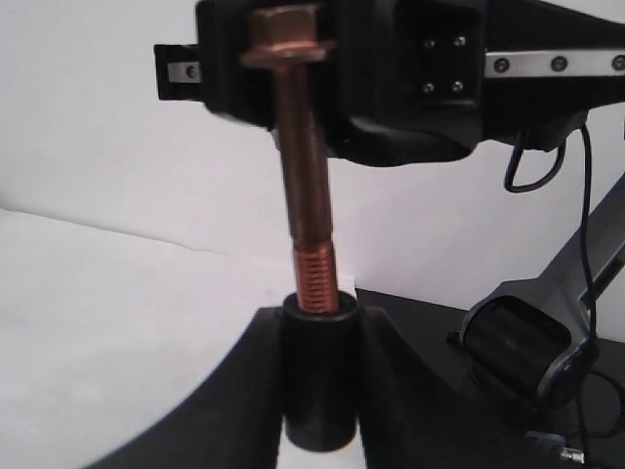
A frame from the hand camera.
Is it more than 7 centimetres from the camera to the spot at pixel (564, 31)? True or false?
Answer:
true
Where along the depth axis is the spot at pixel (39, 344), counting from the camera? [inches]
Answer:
20.4 inches
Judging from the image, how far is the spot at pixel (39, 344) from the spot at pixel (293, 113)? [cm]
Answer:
53.3 centimetres
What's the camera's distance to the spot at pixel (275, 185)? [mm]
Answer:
716 millimetres
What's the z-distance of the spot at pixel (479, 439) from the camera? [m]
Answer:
0.065 metres
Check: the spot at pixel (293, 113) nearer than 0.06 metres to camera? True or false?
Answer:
false
